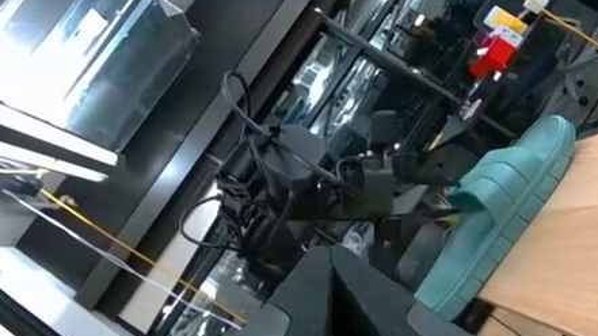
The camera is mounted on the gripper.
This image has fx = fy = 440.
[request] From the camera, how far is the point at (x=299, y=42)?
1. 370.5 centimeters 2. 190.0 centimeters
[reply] 1
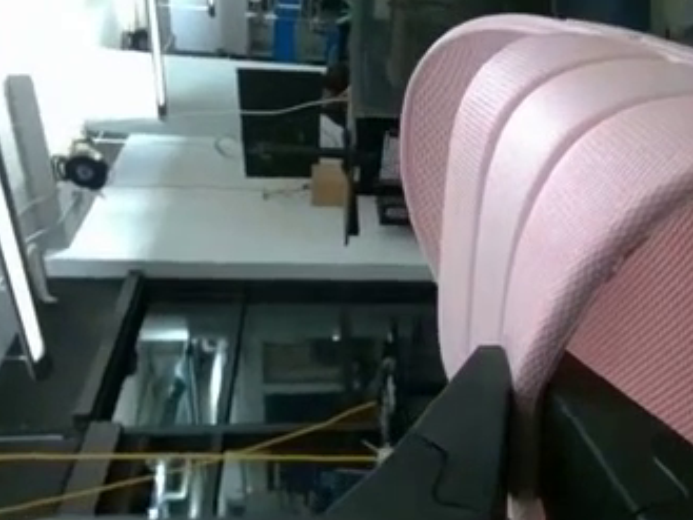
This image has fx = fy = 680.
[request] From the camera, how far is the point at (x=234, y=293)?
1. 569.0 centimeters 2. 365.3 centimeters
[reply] 1
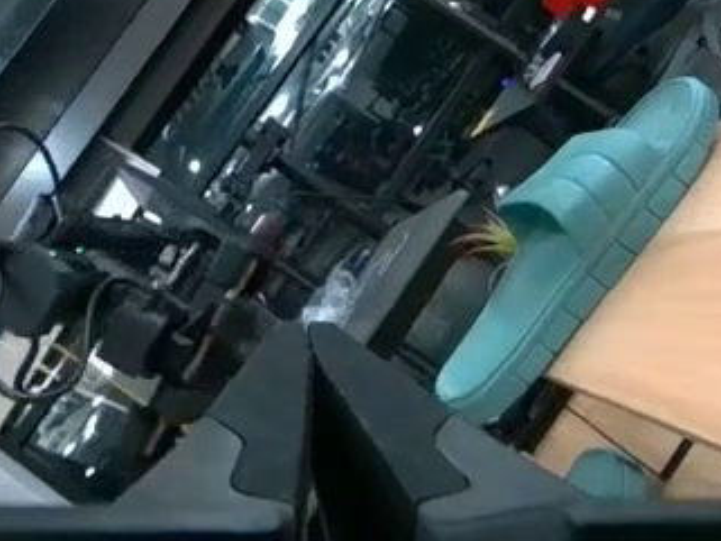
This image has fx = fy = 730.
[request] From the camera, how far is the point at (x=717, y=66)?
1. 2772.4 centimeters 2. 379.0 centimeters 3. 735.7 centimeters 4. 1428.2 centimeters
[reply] 2
